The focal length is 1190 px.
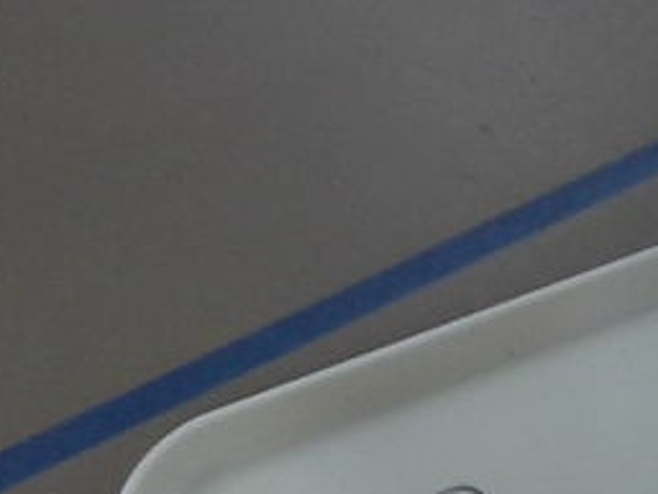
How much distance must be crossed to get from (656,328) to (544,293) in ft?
0.112

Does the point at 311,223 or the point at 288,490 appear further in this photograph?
the point at 311,223

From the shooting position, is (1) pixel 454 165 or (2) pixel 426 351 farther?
(1) pixel 454 165

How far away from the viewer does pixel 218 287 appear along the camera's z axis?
0.355m

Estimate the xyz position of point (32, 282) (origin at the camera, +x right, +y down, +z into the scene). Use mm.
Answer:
(-87, 11, 356)

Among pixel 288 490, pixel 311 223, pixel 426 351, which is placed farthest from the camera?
pixel 311 223

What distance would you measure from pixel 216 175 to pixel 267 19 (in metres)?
0.069

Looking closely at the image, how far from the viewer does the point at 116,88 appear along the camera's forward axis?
0.399 metres

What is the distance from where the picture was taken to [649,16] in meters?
0.417

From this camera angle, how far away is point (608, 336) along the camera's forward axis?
34.1 cm

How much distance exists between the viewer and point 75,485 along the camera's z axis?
318mm

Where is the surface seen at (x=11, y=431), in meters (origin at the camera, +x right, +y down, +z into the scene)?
(-0.086, 0.050, 0.328)

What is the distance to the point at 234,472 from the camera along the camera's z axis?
317mm

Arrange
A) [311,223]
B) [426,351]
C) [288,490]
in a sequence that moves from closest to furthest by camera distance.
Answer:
1. [288,490]
2. [426,351]
3. [311,223]

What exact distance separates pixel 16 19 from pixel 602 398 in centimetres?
23.5

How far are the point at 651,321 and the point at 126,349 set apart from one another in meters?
0.152

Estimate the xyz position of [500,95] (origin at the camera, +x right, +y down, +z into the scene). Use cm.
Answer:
(5.7, -5.0, 39.8)

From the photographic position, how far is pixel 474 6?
421mm

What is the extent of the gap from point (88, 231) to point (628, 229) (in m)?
0.166

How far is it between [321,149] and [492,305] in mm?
78

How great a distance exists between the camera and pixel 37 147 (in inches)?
15.15

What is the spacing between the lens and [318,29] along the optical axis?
415mm
